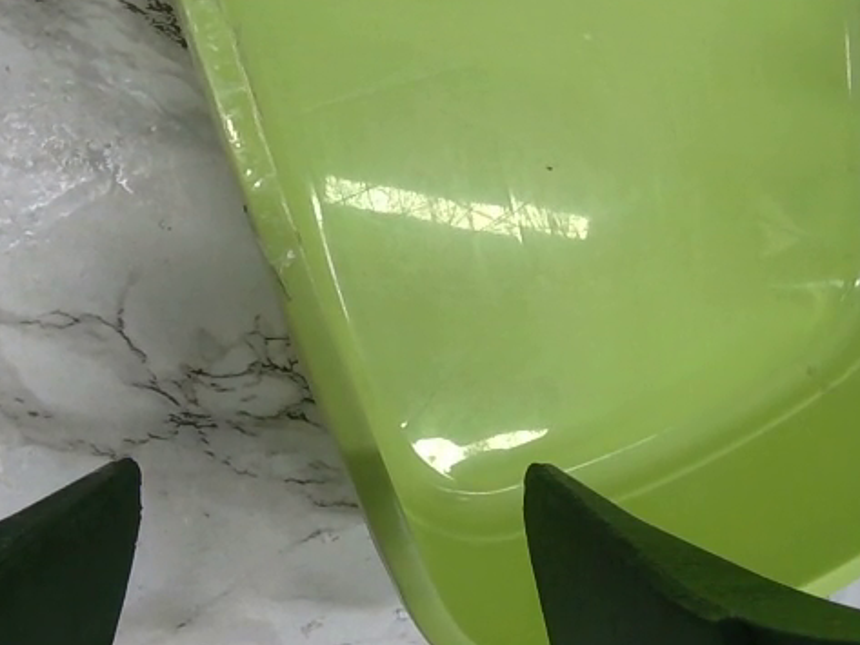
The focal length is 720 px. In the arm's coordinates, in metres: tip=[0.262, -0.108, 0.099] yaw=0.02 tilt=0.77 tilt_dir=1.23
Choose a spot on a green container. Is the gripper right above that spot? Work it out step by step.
Green container: pixel (593, 206)
Going straight down, the gripper lands at: (252, 404)
Gap right in the image ≈ 0.124 m
Gap up in the image ≈ 0.067 m
Image right, in the arm's axes = (cos(yaw), sin(yaw)) = (cos(0.02), sin(0.02)) = (1.000, 0.020)
Image up, in the arm's axes = (-sin(yaw), cos(yaw)) = (-0.020, 1.000)
Move = gap right × image right + gap up × image up = 0.124 × (1.000, 0.020) + 0.067 × (-0.020, 1.000) = (0.123, 0.069) m
Goal = tip + move = (0.262, -0.108) + (0.123, 0.069) = (0.385, -0.039) m
Distance to move = √(0.123² + 0.069²) = 0.141 m
Lined up (within 0.02 m)? 0.141 ≥ 0.02, so no
